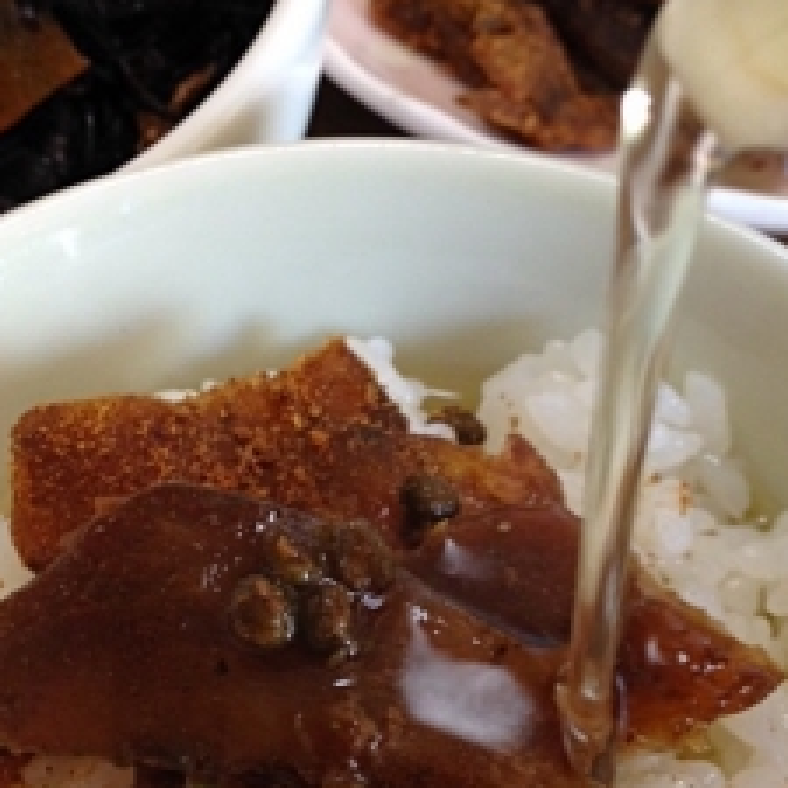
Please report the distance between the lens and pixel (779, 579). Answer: About 9.9 inches.
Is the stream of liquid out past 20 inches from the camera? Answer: No.
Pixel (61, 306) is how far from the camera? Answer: About 9.9 inches.
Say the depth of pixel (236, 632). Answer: About 8.6 inches.
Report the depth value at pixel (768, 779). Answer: About 9.3 inches.
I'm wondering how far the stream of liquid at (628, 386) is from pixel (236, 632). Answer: About 1.5 inches.
